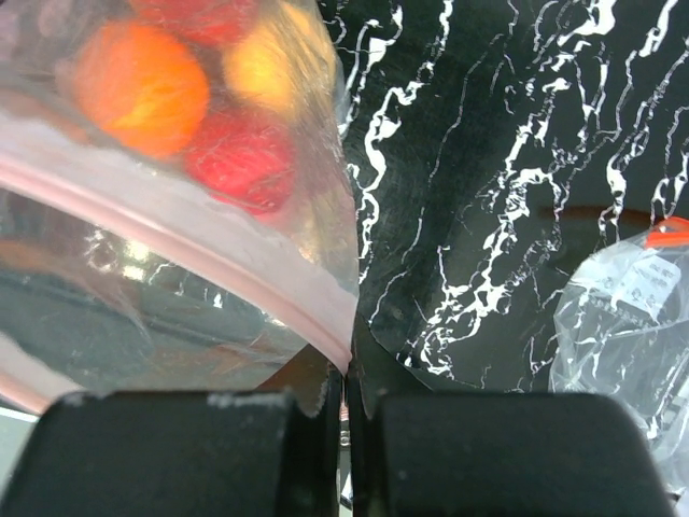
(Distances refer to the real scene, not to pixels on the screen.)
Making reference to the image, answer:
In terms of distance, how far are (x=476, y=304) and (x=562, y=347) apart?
10.2cm

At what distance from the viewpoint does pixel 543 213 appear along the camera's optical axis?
0.385 metres

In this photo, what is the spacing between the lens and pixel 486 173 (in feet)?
1.222

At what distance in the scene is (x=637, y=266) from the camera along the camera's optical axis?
0.396m

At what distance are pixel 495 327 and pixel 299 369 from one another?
35.7 centimetres

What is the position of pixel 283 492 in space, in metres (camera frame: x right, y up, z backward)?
(-0.006, -0.022, -0.040)

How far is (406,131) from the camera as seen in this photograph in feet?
1.175

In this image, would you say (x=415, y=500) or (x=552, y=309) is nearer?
(x=415, y=500)

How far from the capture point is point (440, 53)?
34.4 centimetres

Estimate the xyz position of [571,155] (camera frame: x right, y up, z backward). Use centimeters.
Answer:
(19.8, 9.6, -37.3)

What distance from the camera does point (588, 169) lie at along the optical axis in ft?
1.239

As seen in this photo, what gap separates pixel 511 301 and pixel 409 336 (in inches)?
4.11

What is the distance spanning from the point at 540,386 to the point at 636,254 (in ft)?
0.519

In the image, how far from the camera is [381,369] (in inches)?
3.60

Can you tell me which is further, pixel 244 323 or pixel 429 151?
pixel 244 323

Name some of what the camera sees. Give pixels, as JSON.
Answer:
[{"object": "zipper", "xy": [195, 251]}]

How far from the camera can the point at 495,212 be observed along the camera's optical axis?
0.382 meters

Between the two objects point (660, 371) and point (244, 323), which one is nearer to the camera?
point (244, 323)
